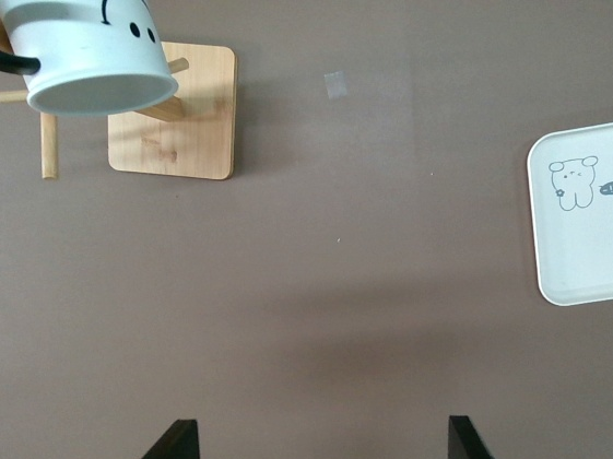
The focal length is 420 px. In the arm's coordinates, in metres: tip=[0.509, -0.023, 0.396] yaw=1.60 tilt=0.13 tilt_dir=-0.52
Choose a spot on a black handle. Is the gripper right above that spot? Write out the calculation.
Black handle: pixel (27, 62)
Going straight down, the gripper lands at: (365, 254)
Offset right in the image ≈ -0.188 m
Offset up in the image ≈ 0.168 m
Image right, in the arm's axes = (cos(yaw), sin(yaw)) = (cos(1.60), sin(1.60)) = (-0.029, 1.000)
Image up, in the arm's axes = (-sin(yaw), cos(yaw)) = (-1.000, -0.029)
Move = offset right · image right + offset up · image up = -0.188 · (-0.029, 1.000) + 0.168 · (-1.000, -0.029) = (-0.163, -0.193) m
Goal = tip + move = (0.509, -0.023) + (-0.163, -0.193) = (0.346, -0.216) m
Distance to move = √((-0.163)² + (-0.193)²) = 0.253 m
Lined up (within 0.02 m)? 0.253 ≥ 0.02, so no
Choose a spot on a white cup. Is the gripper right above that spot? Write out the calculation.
White cup: pixel (91, 59)
Going straight down, the gripper lands at: (365, 254)
Offset right in the image ≈ -0.155 m
Offset up in the image ≈ 0.171 m
Image right, in the arm's axes = (cos(yaw), sin(yaw)) = (cos(1.60), sin(1.60)) = (-0.029, 1.000)
Image up, in the arm's axes = (-sin(yaw), cos(yaw)) = (-1.000, -0.029)
Move = offset right · image right + offset up · image up = -0.155 · (-0.029, 1.000) + 0.171 · (-1.000, -0.029) = (-0.167, -0.160) m
Goal = tip + move = (0.509, -0.023) + (-0.167, -0.160) = (0.342, -0.183) m
Distance to move = √((-0.167)² + (-0.160)²) = 0.231 m
Lined up (within 0.02 m)? 0.231 ≥ 0.02, so no
